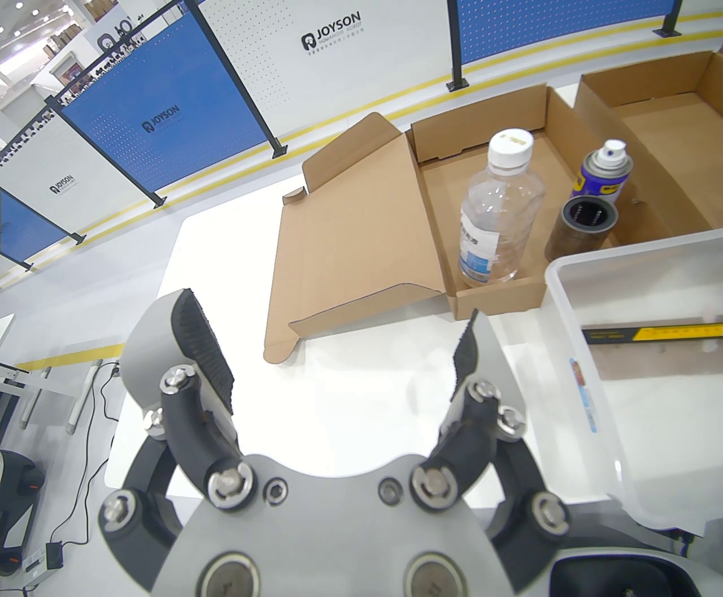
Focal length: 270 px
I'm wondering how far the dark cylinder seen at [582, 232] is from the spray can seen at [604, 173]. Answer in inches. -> Around 2.5 inches
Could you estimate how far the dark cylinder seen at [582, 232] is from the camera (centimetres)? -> Around 25.7 centimetres
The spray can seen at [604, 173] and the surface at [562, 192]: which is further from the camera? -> The surface at [562, 192]
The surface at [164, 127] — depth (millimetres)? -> Around 2168 millimetres
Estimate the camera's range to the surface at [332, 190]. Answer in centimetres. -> Around 48.8 centimetres
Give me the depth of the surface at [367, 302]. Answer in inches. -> Around 11.4 inches
